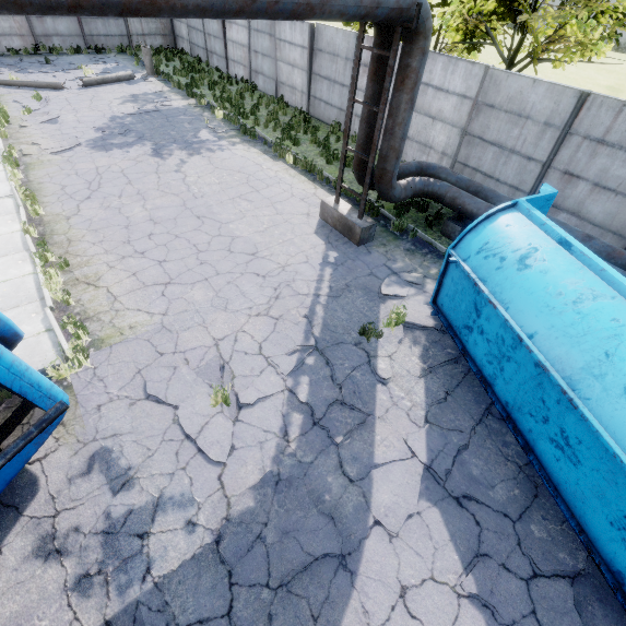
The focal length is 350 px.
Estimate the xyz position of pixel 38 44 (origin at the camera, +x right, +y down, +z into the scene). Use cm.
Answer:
(-1788, -1754, 2182)

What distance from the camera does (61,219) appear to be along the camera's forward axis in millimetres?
9250

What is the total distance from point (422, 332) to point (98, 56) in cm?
2890

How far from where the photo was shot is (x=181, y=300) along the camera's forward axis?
7.52 metres

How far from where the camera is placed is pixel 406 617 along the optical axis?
427cm

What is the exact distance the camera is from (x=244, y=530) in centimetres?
469

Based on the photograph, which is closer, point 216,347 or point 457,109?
point 216,347

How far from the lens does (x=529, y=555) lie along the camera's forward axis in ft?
15.8

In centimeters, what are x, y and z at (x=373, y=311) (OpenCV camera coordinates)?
(132, -4, 772)

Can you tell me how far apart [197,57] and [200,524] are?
93.8 ft

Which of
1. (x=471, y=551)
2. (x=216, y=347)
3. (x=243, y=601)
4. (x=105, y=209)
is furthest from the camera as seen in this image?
(x=105, y=209)

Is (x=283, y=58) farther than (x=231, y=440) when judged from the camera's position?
Yes

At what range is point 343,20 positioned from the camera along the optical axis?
5.72m

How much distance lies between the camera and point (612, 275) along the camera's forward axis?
183 inches

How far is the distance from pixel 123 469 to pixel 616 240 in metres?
12.6

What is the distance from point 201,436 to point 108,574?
1843mm

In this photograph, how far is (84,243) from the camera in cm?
861

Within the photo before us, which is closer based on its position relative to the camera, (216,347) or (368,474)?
(368,474)

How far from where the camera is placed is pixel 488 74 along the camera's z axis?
1022 cm

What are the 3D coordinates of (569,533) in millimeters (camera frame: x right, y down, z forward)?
(3541, 3035, 5009)

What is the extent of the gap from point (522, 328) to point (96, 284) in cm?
820

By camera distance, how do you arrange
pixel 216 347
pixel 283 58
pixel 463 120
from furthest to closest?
1. pixel 283 58
2. pixel 463 120
3. pixel 216 347

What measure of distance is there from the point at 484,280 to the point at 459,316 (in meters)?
1.00
